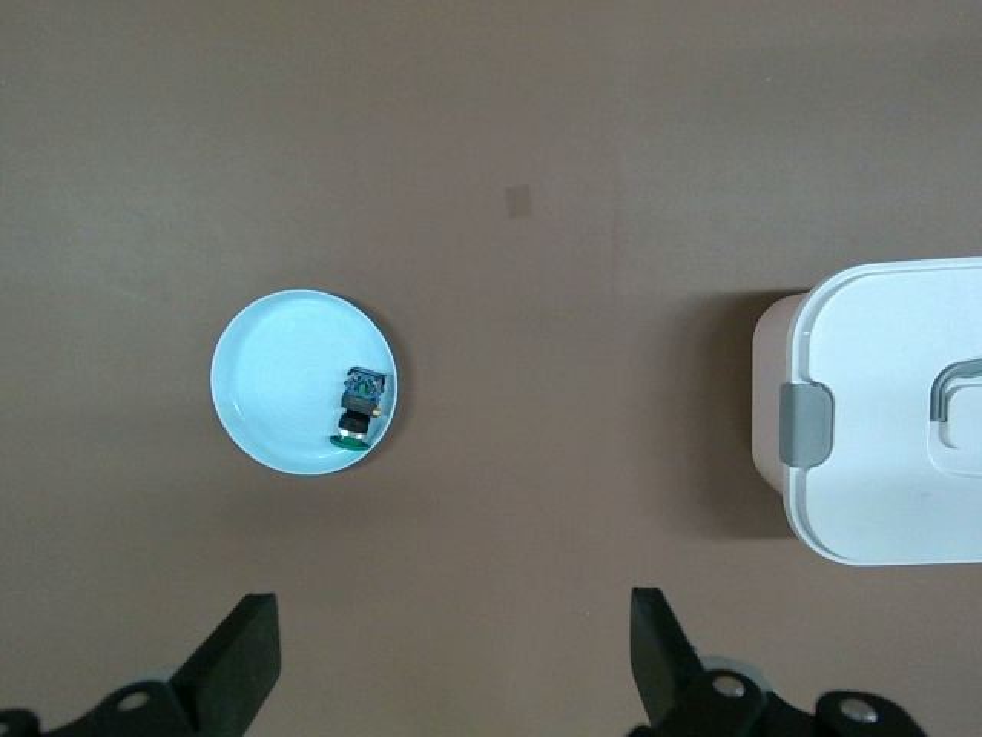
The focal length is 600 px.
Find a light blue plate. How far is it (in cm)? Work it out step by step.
Position in the image: (287, 349)
Endpoints: (303, 290), (303, 473)
Size in the image = 473 - 290 = 183 px
True size: about 18.3 cm
Depth = focal length * true size / size in the image = 600 * 18.3 / 183 = 60.0 cm
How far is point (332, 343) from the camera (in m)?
0.595
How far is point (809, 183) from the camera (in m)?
0.573
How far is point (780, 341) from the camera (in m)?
0.478
